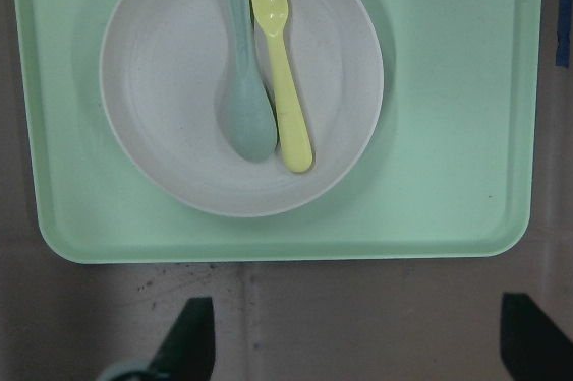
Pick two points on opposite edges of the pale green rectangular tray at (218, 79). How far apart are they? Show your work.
Physical size ≈ 38.2 cm
Edges: (25, 83), (536, 74)
Apparent size = sqrt((536 - 25)^2 + (83 - 74)^2) = 511 px
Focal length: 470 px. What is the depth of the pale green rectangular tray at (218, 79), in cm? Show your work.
Depth = focal length * physical size / apparent size = 470 * 38.2 / 511 = 35.1 cm
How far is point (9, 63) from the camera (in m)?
0.353
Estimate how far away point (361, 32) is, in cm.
34.2
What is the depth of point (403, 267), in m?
0.383
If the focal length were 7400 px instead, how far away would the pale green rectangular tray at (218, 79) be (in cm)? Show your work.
Depth = focal length * physical size / apparent size = 7400 * 38.2 / 511 = 553.2 cm
